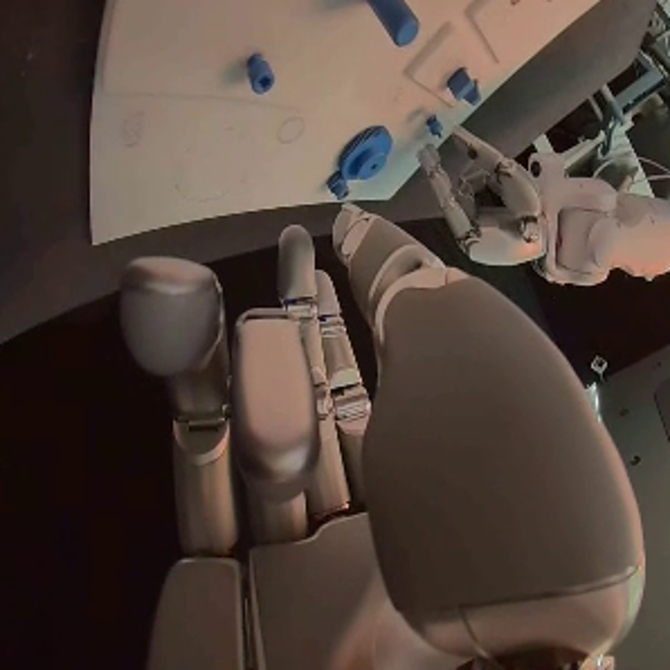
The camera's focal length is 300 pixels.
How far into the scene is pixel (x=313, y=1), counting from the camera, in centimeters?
about 13.2 cm
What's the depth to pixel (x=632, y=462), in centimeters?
about 152.0 cm
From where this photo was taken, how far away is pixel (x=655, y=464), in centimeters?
about 132.5 cm
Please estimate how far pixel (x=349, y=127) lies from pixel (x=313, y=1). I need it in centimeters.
about 12.8 cm
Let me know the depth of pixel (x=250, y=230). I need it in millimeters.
about 321 mm
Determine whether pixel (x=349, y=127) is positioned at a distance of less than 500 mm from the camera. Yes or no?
yes
